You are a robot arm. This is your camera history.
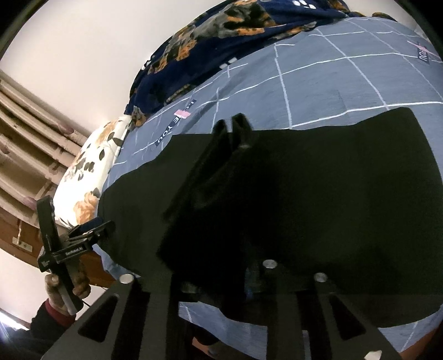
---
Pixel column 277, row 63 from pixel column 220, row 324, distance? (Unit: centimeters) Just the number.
39.0
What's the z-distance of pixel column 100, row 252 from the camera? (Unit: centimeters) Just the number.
38.2
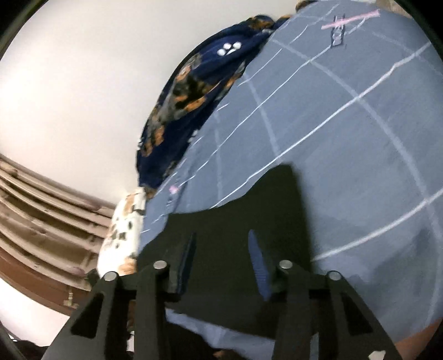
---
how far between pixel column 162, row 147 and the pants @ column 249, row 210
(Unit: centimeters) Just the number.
44.6
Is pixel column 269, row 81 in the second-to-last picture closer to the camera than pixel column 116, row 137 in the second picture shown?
Yes
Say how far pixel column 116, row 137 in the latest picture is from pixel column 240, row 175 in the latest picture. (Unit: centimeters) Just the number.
74.6
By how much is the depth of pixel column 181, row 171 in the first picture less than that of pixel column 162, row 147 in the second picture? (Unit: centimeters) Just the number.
31.7
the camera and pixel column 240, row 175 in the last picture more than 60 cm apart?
No
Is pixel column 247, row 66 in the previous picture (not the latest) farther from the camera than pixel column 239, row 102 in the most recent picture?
No
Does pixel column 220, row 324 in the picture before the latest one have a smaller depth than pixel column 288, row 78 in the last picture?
Yes
